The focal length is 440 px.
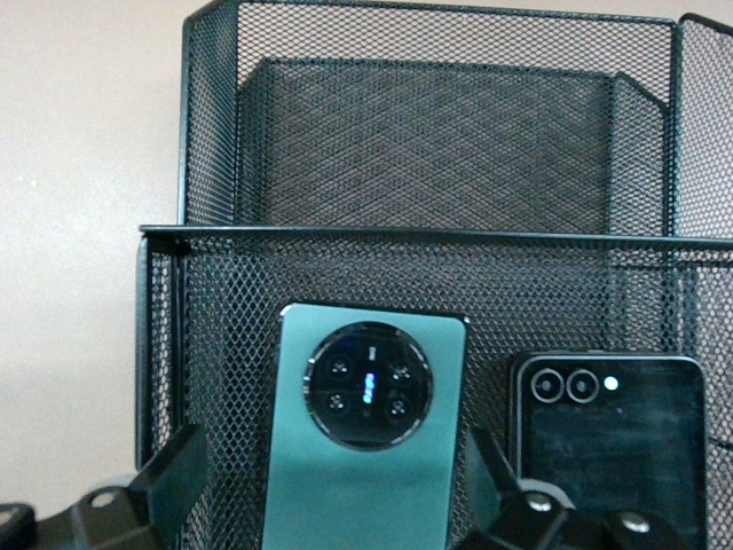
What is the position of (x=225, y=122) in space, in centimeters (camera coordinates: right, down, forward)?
(-7.1, -7.6, 21.7)

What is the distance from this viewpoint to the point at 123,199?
0.975ft

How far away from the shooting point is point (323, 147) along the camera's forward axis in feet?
0.978

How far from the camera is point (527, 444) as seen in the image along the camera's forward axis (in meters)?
0.165

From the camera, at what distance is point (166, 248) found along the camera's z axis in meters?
0.158

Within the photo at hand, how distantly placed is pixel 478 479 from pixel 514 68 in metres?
0.276

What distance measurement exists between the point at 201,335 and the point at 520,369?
0.398 feet

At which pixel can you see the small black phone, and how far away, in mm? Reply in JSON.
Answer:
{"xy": [607, 448], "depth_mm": 164}

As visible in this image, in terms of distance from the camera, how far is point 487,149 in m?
0.302

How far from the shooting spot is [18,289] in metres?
0.294

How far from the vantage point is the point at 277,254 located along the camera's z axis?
170 mm

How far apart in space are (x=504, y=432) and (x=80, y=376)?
0.276 meters

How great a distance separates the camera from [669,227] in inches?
9.54

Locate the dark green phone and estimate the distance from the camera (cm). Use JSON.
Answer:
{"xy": [364, 440], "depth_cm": 16.3}

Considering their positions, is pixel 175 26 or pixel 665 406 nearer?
pixel 665 406

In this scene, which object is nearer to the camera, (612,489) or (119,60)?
(612,489)

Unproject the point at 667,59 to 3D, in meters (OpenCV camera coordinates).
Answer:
(0.167, -0.122, 0.247)

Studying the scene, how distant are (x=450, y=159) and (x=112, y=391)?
276 millimetres

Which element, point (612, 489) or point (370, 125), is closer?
point (612, 489)
